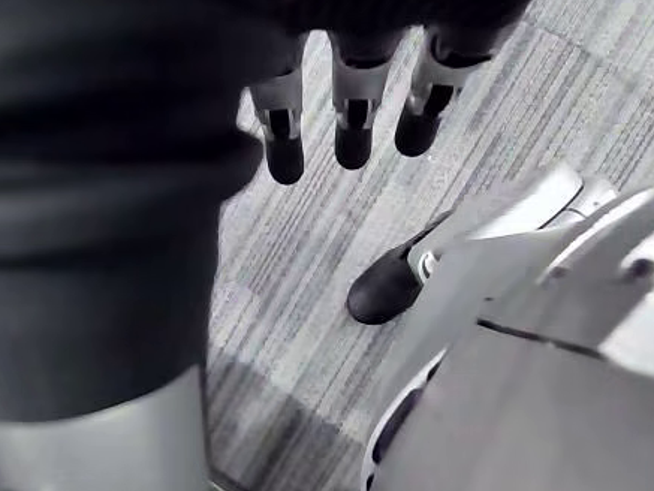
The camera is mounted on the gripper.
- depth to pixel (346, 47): 12.4 centimeters.
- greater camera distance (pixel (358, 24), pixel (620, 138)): Pixel (620, 138).
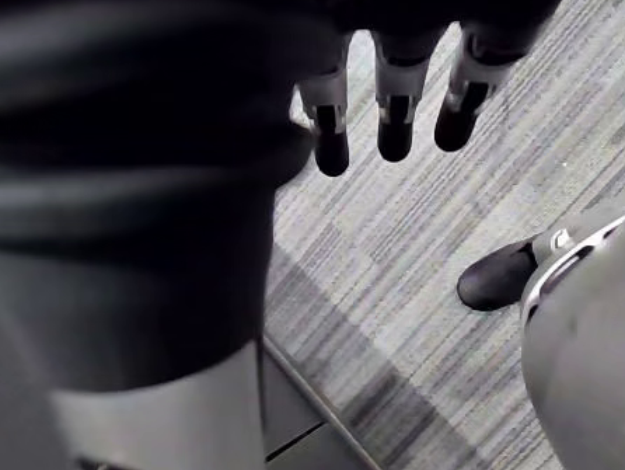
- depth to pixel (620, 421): 9.2 centimeters.
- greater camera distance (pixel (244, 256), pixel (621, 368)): Pixel (621, 368).
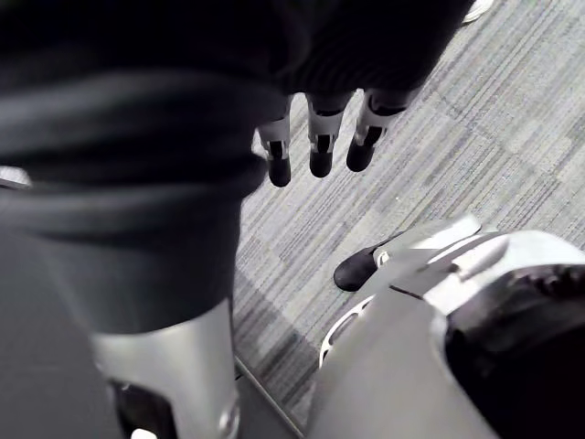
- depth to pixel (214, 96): 4.9 centimeters.
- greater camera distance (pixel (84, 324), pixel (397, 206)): Pixel (397, 206).
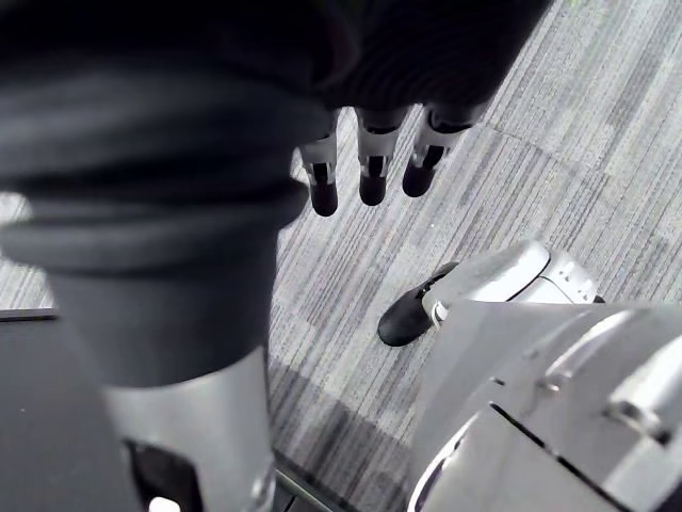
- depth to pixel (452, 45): 6.6 centimeters.
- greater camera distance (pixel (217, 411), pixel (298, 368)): Pixel (298, 368).
